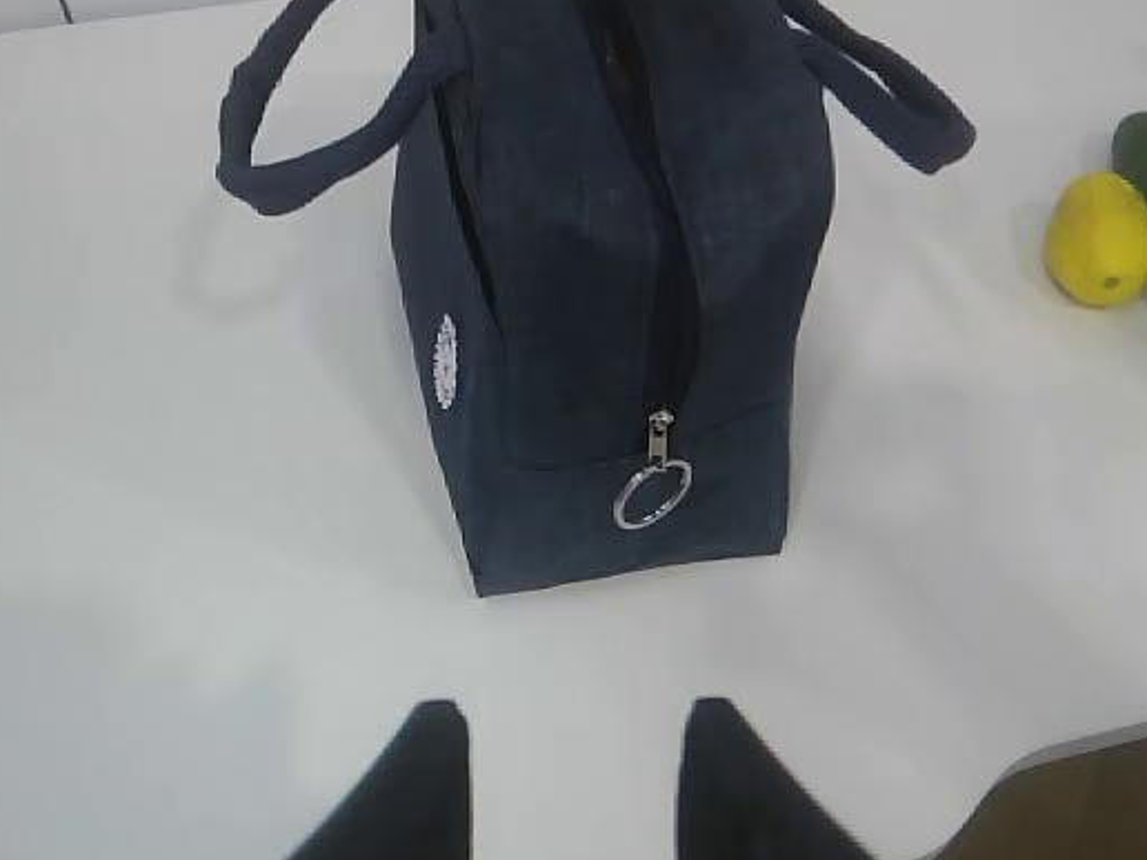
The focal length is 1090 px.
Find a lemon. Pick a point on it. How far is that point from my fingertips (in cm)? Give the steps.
Where the fingertips would meet: at (578, 813), depth ≈ 12.0 cm
Lemon: at (1103, 232), depth ≈ 48.3 cm
Ahead = object depth − fingertip depth = 48.3 − 12.0 = 36.3 cm
Right of the fingertips ≈ 23.8 cm
Down from the fingertips ≈ -14.8 cm
Distance = √(ahead² + right² + down²) = √(36.3² + 23.8² + (-14.8)²) = 45.9 cm
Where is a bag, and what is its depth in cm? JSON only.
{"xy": [610, 214], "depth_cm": 29.6}
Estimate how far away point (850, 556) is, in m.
0.43
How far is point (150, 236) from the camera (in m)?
0.53
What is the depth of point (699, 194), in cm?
30.0
